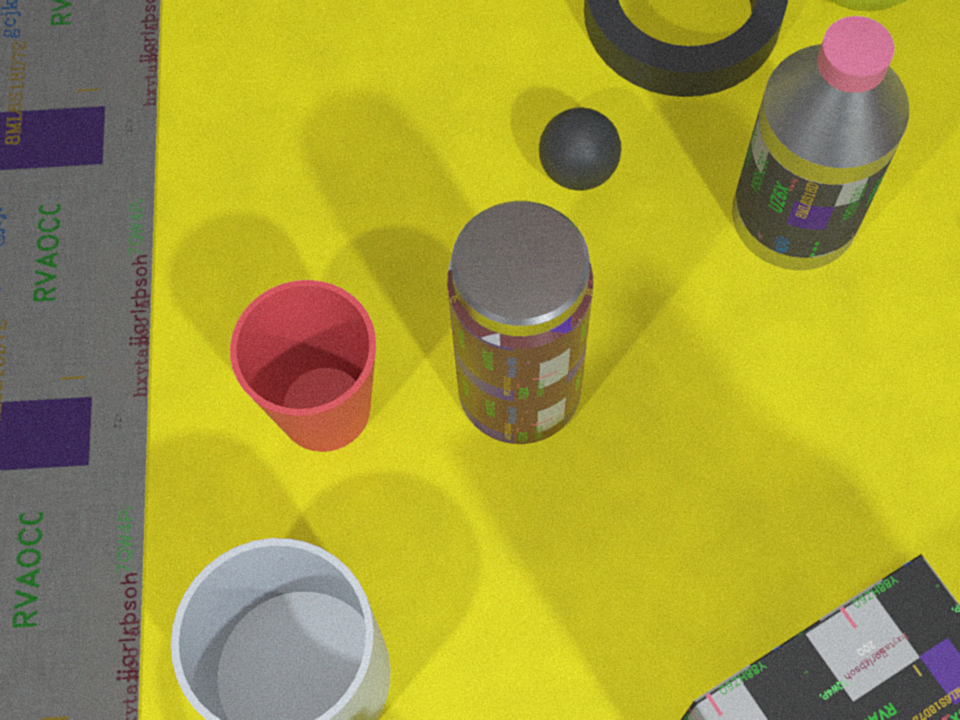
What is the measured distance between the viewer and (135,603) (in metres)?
1.317

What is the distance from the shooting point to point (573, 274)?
59.6 cm

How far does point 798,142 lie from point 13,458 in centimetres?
93.2

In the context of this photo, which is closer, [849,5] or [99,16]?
[849,5]

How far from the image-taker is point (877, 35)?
630mm

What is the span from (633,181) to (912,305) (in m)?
0.156

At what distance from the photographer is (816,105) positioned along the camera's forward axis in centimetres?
64.8

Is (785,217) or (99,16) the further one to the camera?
(99,16)

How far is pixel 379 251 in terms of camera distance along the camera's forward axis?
0.768m

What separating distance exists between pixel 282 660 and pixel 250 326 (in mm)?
156

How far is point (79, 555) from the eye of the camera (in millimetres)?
1334

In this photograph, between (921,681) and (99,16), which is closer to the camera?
(921,681)

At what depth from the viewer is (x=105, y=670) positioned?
50.99 inches

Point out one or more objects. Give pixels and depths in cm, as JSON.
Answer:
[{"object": "ball", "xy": [580, 149], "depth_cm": 74.2}, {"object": "cup", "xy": [308, 361], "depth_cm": 73.2}]

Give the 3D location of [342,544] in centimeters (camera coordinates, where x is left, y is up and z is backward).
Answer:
(6.6, -8.8, -71.0)

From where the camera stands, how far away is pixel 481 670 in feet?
2.253

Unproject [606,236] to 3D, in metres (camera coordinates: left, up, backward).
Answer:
(-0.066, 0.064, -0.768)

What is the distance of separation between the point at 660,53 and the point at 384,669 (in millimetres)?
351
